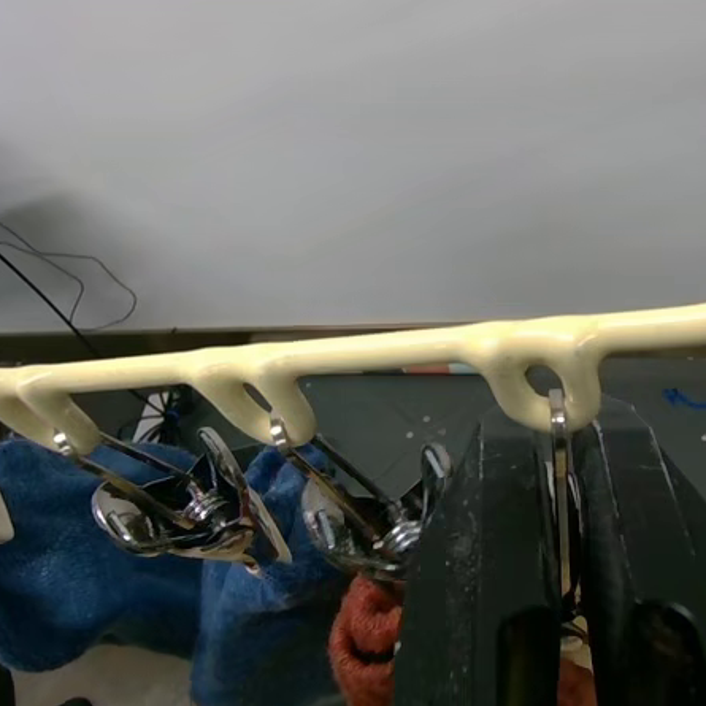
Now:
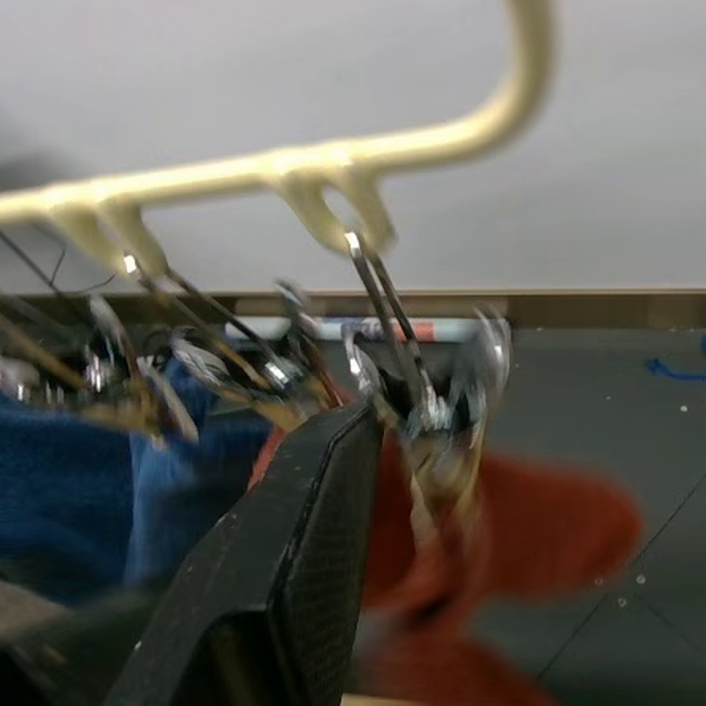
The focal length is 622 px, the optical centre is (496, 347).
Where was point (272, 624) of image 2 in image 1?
on the gripper
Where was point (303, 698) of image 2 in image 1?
on the gripper
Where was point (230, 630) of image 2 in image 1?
on the gripper
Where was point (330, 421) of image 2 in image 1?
on the gripper
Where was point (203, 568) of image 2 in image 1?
on the gripper
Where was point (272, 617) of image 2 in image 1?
on the gripper
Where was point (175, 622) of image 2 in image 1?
on the gripper
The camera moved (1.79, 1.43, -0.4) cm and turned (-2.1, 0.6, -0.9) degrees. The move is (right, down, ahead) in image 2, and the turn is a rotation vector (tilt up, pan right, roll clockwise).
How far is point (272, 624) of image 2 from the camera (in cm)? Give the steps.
In image 1: it moves with the camera, so can't triangulate
Estimated depth ≈ 6.0 cm
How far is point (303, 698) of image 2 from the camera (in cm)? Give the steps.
In image 1: it moves with the camera, so can't triangulate
Estimated depth ≈ 6.4 cm
